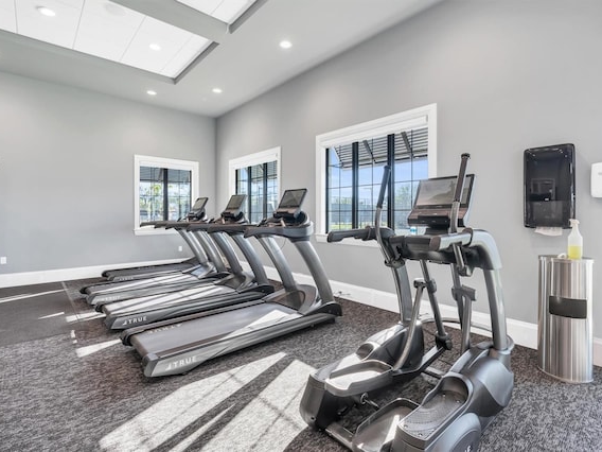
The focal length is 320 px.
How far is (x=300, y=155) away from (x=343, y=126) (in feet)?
3.24

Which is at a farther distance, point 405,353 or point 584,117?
point 584,117

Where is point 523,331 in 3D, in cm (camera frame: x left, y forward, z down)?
(-200, 284, 95)

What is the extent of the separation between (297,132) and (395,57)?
1.95 metres

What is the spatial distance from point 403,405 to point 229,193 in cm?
615

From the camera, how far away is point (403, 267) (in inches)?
95.4

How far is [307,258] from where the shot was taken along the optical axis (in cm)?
351

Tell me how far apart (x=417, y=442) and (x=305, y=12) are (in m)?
4.08

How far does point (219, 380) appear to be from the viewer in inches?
91.4

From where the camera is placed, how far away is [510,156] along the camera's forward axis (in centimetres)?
295

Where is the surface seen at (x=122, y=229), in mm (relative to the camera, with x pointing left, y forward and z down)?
(3558, 6505, 73)

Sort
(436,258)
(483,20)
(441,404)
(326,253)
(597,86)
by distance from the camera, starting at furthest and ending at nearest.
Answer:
(326,253) > (483,20) > (597,86) > (436,258) > (441,404)

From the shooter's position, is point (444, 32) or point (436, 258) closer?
point (436, 258)

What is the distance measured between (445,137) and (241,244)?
9.64 ft

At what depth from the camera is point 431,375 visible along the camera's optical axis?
84.9 inches

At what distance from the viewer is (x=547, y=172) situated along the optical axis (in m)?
2.68

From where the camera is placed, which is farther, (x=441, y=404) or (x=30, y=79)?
(x=30, y=79)

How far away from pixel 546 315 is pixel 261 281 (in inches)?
128

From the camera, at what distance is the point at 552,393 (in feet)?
6.77

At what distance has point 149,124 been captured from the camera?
6.77 meters

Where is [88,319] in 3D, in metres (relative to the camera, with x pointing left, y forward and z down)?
(2.40, 3.69, 1.06)

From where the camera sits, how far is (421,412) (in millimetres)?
1462

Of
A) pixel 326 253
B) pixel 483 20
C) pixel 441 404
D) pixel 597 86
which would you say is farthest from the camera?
pixel 326 253
